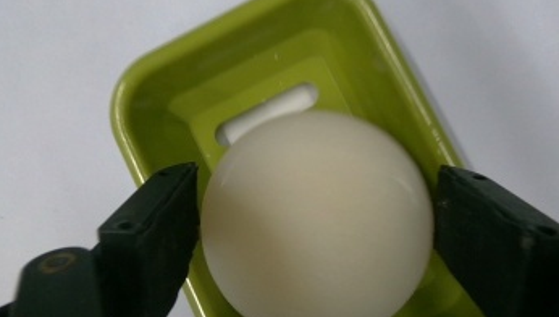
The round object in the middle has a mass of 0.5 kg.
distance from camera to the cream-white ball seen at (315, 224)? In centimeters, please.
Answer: 9.5 centimetres or so.
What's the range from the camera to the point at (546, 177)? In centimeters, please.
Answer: It's about 13.1 centimetres away.
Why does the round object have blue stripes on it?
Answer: It has no stripes; it's plain cream-white.
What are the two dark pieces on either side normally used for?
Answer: They are gripper fingers, used for grasping and holding objects.
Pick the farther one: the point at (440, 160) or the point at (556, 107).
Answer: My answer is the point at (556, 107).
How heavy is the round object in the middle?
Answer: 0.5 kg
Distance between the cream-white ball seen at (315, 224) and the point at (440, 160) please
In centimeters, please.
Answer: Roughly 4.0 centimetres.
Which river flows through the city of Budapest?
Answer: The Danube flows through Budapest.
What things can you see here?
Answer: A pale ball, a green tray and black gripper fingers.
